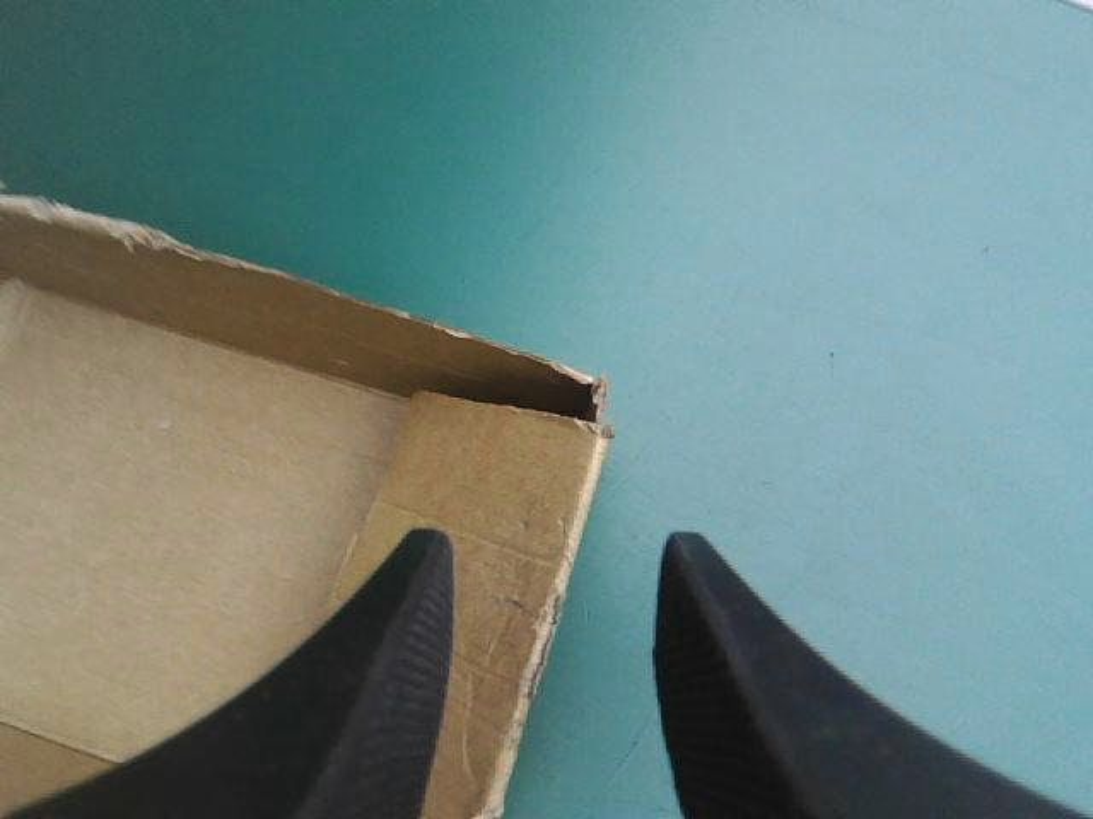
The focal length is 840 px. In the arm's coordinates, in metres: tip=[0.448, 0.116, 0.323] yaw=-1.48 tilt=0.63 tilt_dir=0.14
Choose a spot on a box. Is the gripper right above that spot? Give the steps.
Box: at (229, 430)
Where the gripper would land: (565, 598)
Offset right in the picture ~ -0.145 m
Offset up in the picture ~ 0.067 m
Picture right, in the arm's axes = (cos(yaw), sin(yaw)) = (cos(-1.48), sin(-1.48)) = (0.091, -0.996)
Picture up, in the arm's axes = (-sin(yaw), cos(yaw)) = (0.996, 0.091)
Move = offset right * picture right + offset up * picture up = -0.145 * (0.091, -0.996) + 0.067 * (0.996, 0.091) = (0.054, 0.151) m
Goal = tip + move = (0.448, 0.116) + (0.054, 0.151) = (0.502, 0.267) m
Distance to move = sqrt(0.054**2 + 0.151**2) = 0.160 m
Lined up (within 0.02 m)? 0.160 >= 0.02, so no
